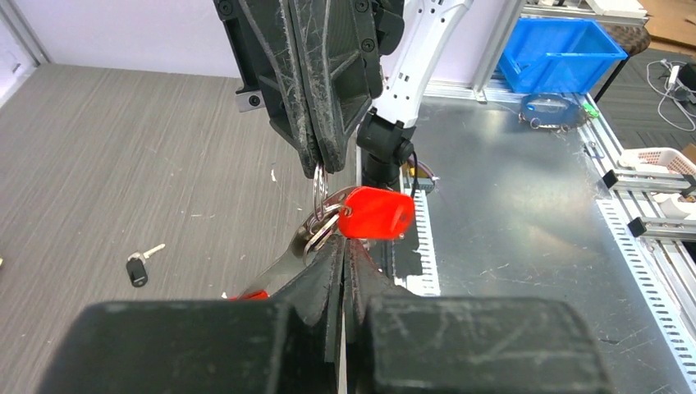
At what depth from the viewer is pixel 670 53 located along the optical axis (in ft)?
8.841

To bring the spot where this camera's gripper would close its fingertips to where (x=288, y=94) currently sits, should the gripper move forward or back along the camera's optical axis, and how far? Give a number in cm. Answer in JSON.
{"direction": "back", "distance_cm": 2.7}

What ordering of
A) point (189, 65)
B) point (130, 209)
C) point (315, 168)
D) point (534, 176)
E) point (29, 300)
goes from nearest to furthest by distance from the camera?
point (315, 168) → point (29, 300) → point (130, 209) → point (534, 176) → point (189, 65)

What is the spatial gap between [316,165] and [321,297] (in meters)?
0.051

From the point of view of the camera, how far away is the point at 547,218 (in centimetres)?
63.9

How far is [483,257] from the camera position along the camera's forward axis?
58.0 centimetres

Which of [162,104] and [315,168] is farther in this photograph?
[162,104]

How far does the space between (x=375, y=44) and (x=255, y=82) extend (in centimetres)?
6.6

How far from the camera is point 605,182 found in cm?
69.9

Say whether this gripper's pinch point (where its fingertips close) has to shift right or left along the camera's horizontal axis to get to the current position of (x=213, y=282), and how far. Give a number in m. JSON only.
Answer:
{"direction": "left", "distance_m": 0.195}

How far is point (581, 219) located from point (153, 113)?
85.5 centimetres

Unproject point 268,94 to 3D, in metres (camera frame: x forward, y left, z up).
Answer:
(0.177, 0.039, 0.052)

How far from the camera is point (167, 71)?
81.3 cm

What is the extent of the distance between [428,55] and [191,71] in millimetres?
592

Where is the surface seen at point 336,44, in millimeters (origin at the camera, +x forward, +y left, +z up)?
(163, 5, 71)

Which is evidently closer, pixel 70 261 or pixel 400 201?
pixel 400 201

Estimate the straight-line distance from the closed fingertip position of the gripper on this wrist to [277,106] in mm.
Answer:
78

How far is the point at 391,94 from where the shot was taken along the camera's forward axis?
1.709 feet

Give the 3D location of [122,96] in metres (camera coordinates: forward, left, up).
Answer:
(0.743, 0.476, 0.218)

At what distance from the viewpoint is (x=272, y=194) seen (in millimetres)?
624

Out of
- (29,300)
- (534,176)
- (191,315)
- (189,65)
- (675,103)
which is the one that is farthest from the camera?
(675,103)

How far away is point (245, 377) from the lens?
3.1 centimetres

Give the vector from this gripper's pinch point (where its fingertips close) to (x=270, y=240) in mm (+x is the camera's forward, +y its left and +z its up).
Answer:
(420, 122, -47)

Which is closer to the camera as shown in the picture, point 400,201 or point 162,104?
point 400,201

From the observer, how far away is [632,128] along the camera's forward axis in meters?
2.109

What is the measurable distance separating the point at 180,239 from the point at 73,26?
561mm

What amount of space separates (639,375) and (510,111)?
1.826 feet
